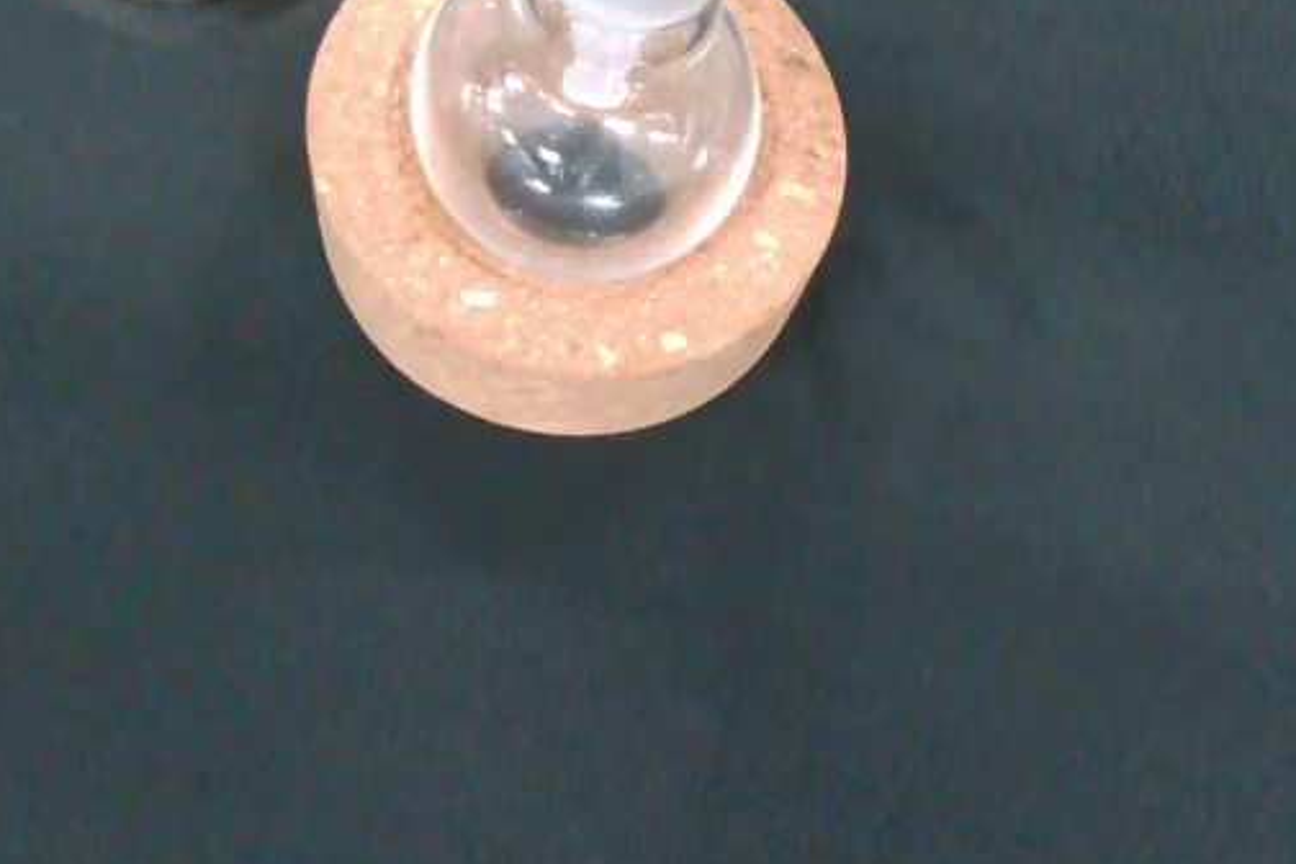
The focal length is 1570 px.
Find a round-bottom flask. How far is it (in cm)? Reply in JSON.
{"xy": [582, 91], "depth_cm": 20.3}
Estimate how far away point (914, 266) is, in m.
0.265
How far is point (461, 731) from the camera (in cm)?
22.4
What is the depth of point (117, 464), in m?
0.227
